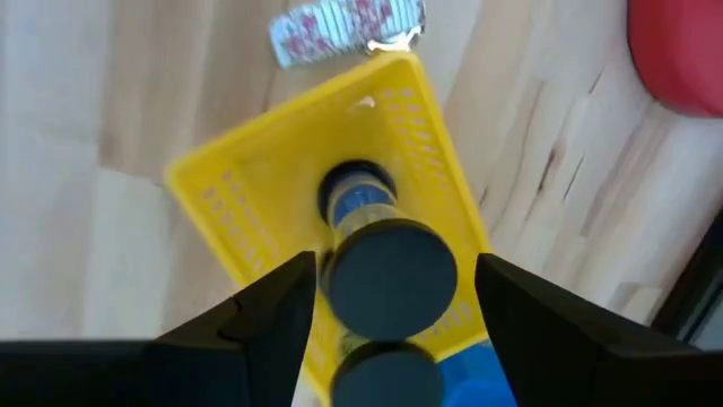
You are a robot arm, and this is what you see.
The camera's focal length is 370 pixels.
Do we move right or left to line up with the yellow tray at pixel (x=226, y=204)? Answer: left
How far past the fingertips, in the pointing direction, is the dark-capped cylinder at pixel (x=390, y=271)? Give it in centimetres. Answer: 1.3
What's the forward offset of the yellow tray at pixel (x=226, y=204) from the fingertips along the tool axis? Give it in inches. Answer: 2.8
